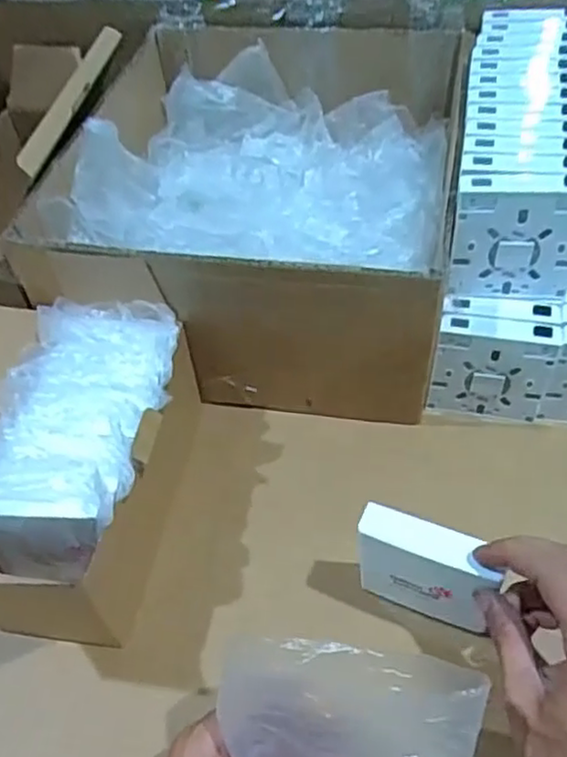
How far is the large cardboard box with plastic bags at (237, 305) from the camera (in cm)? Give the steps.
Opposite edges: (13, 270), (437, 273)
Physical size: about 37.1 cm
Size in pixels = sqrt((437 - 13)^2 + (273 - 270)^2) = 424 px
Focal length: about 670 px
Depth = focal length * physical size / size in pixels = 670 * 37.1 / 424 = 58.6 cm
